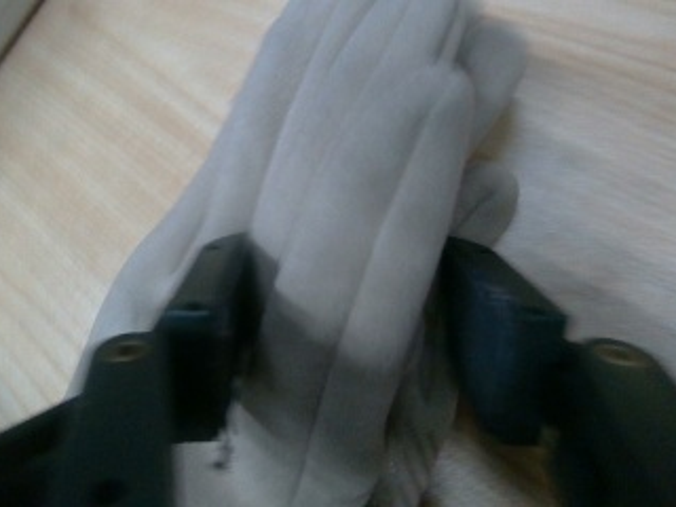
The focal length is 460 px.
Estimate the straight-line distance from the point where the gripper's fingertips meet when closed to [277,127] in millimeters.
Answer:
42

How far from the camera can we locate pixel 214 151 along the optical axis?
13.1cm

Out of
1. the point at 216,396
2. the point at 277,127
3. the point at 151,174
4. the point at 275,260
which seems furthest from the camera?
the point at 151,174

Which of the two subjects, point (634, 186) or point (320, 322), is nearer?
point (320, 322)

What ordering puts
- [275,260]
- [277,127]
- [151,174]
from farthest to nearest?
[151,174] > [277,127] > [275,260]

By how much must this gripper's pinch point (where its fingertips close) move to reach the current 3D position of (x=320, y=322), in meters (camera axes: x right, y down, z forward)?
(-0.002, 0.006, -0.026)

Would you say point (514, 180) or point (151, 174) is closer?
point (514, 180)

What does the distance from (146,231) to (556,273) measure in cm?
11.3

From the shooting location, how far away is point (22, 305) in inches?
5.89

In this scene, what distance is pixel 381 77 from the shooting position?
0.10 meters

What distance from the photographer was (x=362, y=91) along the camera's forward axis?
0.317 ft

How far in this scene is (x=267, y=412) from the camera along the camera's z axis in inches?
3.45

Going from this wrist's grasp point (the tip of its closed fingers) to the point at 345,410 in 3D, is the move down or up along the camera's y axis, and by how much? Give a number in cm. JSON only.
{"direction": "down", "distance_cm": 2.3}

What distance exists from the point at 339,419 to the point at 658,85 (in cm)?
10.5

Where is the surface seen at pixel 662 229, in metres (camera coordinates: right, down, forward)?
(0.069, -0.005, 0.105)

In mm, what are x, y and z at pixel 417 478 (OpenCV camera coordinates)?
(15, 42, 87)

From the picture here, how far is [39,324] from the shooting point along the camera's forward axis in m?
0.14

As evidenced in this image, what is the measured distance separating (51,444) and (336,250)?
0.178 feet

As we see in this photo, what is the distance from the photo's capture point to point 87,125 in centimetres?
16.1

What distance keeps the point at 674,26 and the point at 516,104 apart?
0.04m

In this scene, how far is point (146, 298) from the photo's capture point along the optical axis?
0.12m

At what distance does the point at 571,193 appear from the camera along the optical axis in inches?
4.39

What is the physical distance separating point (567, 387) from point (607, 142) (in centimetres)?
6.8

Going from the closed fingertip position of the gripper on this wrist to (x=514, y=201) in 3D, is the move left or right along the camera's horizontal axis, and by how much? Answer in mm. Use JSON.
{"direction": "right", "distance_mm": 39}

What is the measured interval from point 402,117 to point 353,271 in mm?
31

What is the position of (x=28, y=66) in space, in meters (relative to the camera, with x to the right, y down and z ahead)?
(-0.128, -0.078, 0.178)

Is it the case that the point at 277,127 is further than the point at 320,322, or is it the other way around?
the point at 277,127
